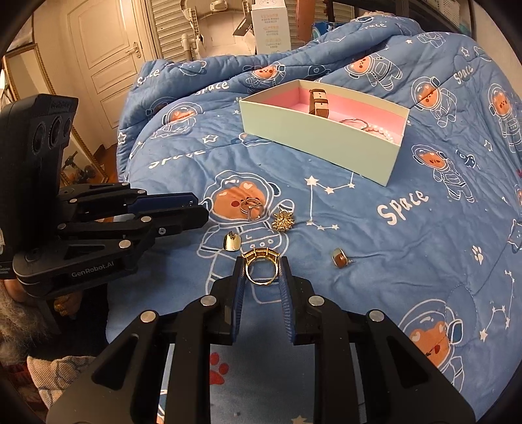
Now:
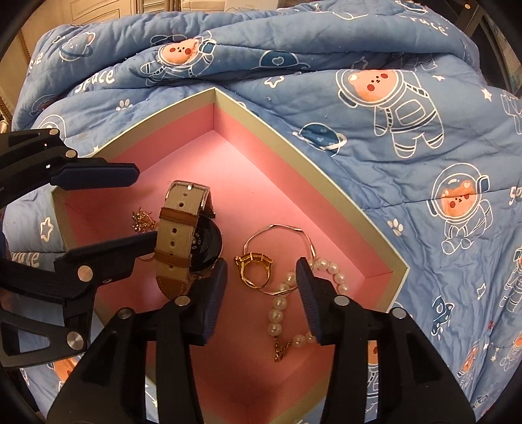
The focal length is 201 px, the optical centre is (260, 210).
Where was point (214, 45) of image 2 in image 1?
[284, 66]
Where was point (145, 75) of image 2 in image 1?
[247, 85]
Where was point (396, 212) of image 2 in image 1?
hidden
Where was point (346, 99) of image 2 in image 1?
[353, 76]
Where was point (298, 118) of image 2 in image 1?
hidden
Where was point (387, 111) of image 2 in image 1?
[371, 72]
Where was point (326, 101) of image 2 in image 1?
[345, 80]
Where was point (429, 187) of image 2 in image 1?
[410, 98]
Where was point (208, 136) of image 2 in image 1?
[298, 106]
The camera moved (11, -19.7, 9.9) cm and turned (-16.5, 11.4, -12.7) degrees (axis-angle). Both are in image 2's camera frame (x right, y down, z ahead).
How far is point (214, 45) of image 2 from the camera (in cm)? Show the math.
Same point in image 1: (284, 66)
Lens distortion: too large to triangulate
Depth by eye ≈ 14.8 cm
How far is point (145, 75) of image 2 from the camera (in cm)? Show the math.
Same point in image 1: (247, 85)
Lens distortion: too large to triangulate
Depth by eye ≈ 15.9 cm
